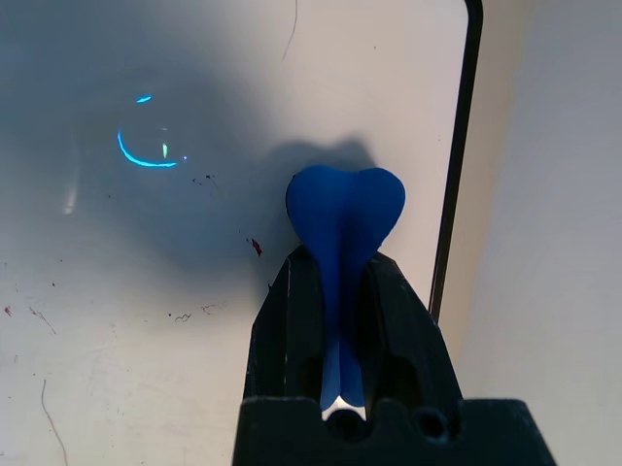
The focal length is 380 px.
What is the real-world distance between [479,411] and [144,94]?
10.3 cm

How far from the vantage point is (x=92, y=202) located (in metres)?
0.102

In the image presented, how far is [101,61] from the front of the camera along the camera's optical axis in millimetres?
93

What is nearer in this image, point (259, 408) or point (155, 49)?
point (259, 408)

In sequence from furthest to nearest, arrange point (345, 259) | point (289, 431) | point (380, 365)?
point (345, 259)
point (380, 365)
point (289, 431)

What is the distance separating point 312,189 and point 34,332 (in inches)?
3.45

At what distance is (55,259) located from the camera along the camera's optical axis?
0.102 metres

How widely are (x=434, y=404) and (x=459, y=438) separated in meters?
0.011

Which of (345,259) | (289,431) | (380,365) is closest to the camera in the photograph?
(289,431)

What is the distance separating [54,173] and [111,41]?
36 millimetres

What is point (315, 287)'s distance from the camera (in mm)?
94

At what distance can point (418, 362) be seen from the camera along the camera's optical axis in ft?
0.248

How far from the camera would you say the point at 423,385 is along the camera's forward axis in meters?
0.071

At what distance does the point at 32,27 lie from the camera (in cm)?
8.6

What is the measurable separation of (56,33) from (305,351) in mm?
91

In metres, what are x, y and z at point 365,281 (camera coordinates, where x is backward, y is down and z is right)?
(-0.102, 0.013, 0.016)

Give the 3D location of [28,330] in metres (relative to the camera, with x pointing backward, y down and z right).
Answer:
(-0.104, 0.027, -0.076)

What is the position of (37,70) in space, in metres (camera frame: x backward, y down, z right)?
(-0.088, -0.038, -0.062)

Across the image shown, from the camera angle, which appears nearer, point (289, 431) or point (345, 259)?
point (289, 431)

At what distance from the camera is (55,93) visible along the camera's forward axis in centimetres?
9.1

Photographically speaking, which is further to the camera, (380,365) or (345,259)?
(345,259)

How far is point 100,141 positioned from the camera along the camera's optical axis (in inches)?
3.87
